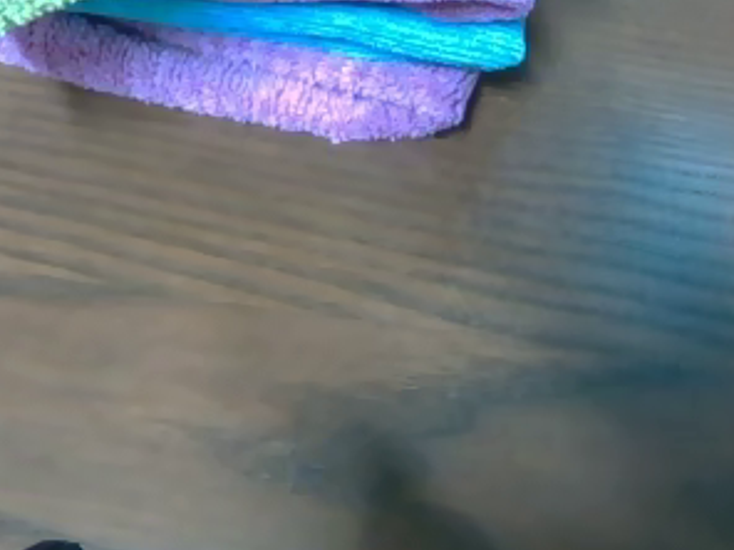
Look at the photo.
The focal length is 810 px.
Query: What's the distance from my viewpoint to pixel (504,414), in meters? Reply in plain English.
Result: From where the picture was taken, pixel (504,414) is about 0.197 meters away.
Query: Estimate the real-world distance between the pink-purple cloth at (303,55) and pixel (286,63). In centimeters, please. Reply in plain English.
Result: The vector from the pink-purple cloth at (303,55) to pixel (286,63) has a length of 0.6 centimeters.
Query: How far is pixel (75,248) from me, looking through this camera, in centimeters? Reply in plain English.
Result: The depth of pixel (75,248) is 23.3 centimeters.
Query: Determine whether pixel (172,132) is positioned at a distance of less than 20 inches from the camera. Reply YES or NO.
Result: YES.
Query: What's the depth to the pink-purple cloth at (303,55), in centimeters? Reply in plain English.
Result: The estimated depth of the pink-purple cloth at (303,55) from the camera is 23.3 centimeters.
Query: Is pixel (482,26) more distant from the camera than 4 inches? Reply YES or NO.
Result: YES.
